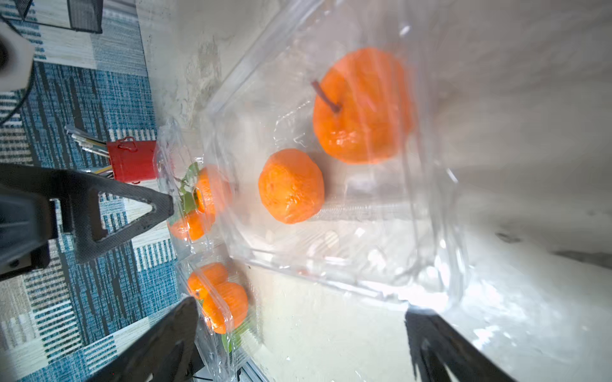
**Please check if the orange at pixel (292, 190)'s width goes beyond 9 centimeters.
A: No
B: Yes**
A

**What's the range from the camera to the orange at pixel (292, 190)?
A: 16.3 centimeters
B: 54.2 centimeters
C: 29.8 centimeters**
A

